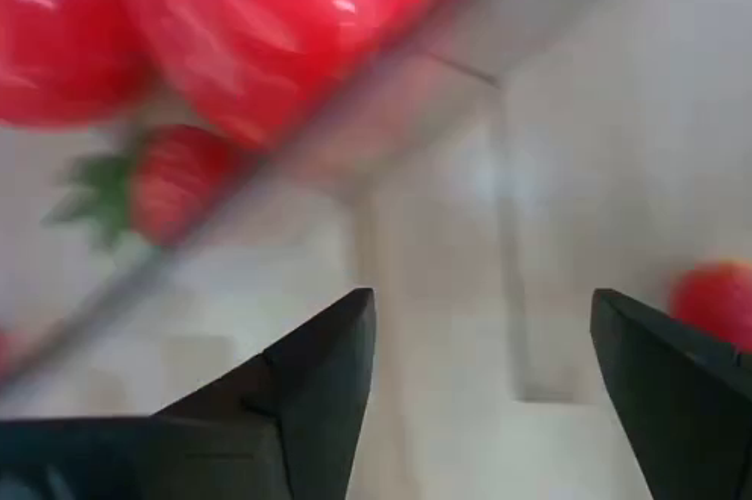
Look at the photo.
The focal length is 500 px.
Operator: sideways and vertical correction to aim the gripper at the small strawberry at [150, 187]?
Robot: Getting the TCP in line with the small strawberry at [150, 187] takes 3.1 in left and 0.9 in up.
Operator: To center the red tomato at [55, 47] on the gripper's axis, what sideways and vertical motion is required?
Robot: In the gripper's own frame, pointing the fingers straight at the red tomato at [55, 47] calls for a shift of 3.8 in left and 2.1 in up.
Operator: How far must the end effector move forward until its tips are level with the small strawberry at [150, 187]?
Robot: Looking down the gripper's axis, the fingertips are behind the small strawberry at [150, 187] by 0.5 in.
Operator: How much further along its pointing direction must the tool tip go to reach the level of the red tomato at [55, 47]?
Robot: Only counting the approach direction, the red tomato at [55, 47] is forward of the fingertip plane by 0.6 in.
